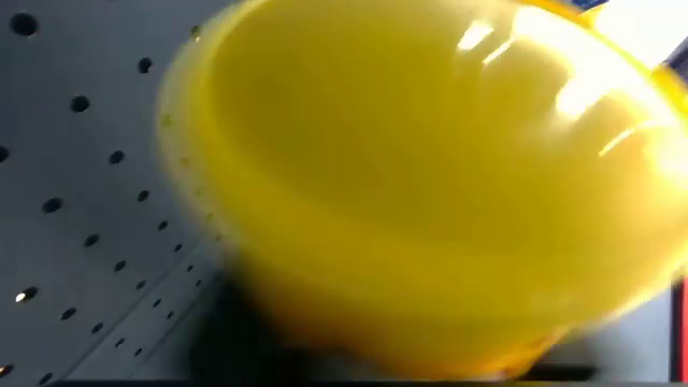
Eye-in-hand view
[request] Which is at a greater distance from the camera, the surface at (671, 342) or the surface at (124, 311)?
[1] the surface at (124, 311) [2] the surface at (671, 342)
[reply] 2
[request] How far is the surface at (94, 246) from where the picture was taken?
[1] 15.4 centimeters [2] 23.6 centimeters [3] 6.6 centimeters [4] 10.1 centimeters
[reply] 1
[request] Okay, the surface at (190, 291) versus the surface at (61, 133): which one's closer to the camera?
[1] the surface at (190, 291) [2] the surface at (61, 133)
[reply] 2
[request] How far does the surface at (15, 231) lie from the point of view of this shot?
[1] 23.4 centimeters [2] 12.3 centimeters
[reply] 2
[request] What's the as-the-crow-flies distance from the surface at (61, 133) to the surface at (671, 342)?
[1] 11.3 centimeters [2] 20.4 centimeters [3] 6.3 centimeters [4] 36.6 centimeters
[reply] 4
